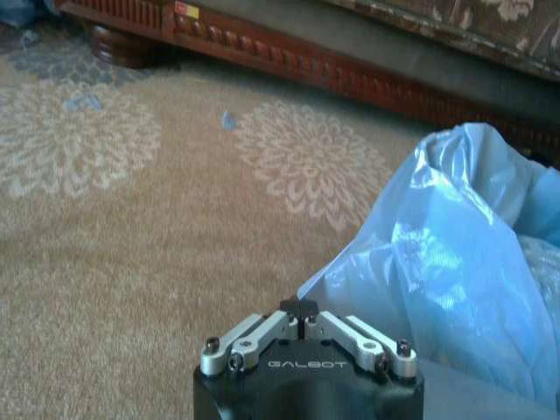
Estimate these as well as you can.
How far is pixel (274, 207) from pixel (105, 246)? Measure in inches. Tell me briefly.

My estimate is 11.6 inches.

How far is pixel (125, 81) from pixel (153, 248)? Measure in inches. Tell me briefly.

My estimate is 17.8 inches.

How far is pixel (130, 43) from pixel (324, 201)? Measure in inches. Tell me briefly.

My estimate is 23.6 inches.

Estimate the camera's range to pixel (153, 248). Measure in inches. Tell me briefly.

I'd say 17.3 inches.

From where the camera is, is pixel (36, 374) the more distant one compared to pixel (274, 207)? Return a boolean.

False

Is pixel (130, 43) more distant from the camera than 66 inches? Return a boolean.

False

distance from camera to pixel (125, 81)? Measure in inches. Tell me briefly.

Somewhere near 28.3 inches.

